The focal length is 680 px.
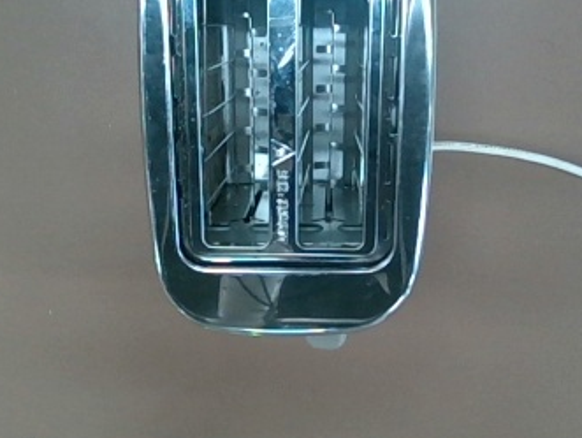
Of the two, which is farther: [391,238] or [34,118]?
[34,118]

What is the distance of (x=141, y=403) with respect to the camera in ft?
2.011

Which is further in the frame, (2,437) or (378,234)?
(2,437)

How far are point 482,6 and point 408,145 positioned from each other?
0.211m

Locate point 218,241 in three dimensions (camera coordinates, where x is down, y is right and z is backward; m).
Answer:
(0.013, -0.040, -0.382)

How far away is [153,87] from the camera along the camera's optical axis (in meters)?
0.357

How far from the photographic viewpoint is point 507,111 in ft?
1.738

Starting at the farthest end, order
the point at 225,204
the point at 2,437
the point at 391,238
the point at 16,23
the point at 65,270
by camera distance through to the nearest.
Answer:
the point at 2,437, the point at 65,270, the point at 16,23, the point at 225,204, the point at 391,238

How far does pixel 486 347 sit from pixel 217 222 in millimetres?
305

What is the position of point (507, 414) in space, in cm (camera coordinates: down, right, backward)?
(17.2, 19.0, -59.9)

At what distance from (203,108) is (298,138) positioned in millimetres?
55

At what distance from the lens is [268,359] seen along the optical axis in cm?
59.6

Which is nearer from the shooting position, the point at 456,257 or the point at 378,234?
the point at 378,234

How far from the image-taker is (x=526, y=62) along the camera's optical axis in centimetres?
52.0

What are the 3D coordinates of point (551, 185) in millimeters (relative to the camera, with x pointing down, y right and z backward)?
(-27, 208, -543)

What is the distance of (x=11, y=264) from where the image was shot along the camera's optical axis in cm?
58.2

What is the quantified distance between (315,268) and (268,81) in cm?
10.5

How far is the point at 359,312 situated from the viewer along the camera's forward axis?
383 mm

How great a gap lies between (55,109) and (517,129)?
368mm

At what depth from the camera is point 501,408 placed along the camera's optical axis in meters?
0.597

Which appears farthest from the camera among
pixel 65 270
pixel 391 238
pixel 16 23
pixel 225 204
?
pixel 65 270

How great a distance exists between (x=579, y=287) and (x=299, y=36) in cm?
35.4

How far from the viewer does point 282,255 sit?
0.377 metres
